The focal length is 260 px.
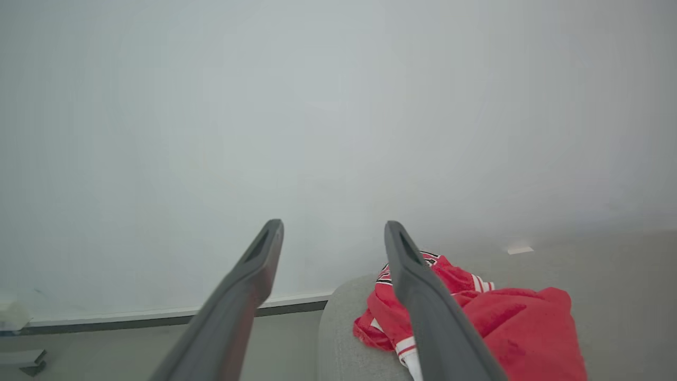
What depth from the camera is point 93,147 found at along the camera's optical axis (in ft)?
1.84

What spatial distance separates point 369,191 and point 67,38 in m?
0.69

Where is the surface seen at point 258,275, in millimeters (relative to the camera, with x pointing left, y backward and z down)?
(25, -81, 20)

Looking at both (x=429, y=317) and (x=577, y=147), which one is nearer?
(x=429, y=317)

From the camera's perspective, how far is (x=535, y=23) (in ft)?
1.61

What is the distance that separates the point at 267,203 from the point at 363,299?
34.8cm

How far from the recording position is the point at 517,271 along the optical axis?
43.9 cm

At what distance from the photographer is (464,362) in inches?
2.23

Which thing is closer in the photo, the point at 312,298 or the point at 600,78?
the point at 600,78

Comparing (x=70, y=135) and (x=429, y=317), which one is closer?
(x=429, y=317)

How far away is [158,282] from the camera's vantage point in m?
0.75

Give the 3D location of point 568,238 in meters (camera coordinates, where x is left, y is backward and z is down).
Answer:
(-0.707, -0.760, 0.083)

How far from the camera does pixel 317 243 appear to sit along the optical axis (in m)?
0.72

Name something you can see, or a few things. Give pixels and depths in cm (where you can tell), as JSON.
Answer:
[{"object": "seat", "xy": [344, 334], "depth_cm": 40.4}, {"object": "clothing", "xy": [487, 323]}]

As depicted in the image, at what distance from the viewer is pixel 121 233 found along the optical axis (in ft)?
2.18

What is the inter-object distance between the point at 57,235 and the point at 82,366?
0.40 meters

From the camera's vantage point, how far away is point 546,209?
2.318 feet

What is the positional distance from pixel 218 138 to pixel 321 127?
22.9 cm
